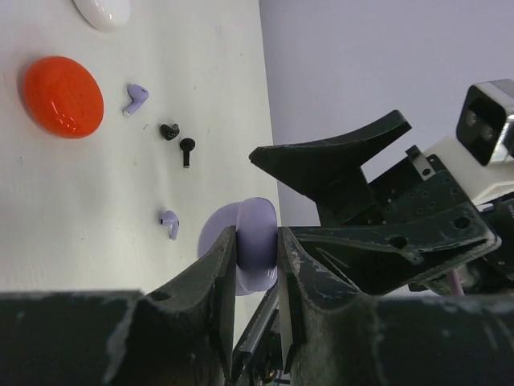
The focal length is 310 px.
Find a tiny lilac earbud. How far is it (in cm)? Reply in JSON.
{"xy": [140, 94], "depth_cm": 26.5}
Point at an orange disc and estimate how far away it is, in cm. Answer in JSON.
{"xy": [63, 94], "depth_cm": 17.8}
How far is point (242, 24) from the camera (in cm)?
58.6
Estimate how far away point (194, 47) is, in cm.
39.1
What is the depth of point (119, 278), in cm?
24.1
